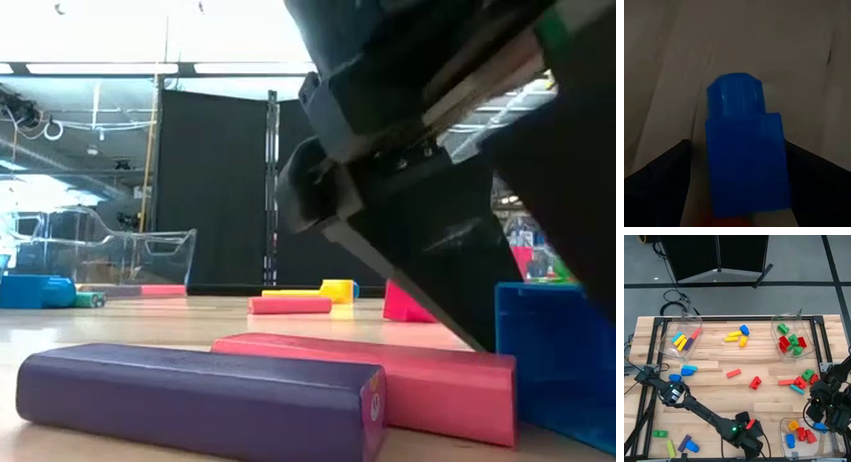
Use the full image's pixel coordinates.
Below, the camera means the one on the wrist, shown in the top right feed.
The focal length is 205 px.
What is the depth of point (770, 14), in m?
0.124
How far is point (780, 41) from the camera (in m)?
0.122
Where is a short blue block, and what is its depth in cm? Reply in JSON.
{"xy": [746, 148], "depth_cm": 8.0}
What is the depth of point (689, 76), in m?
0.117
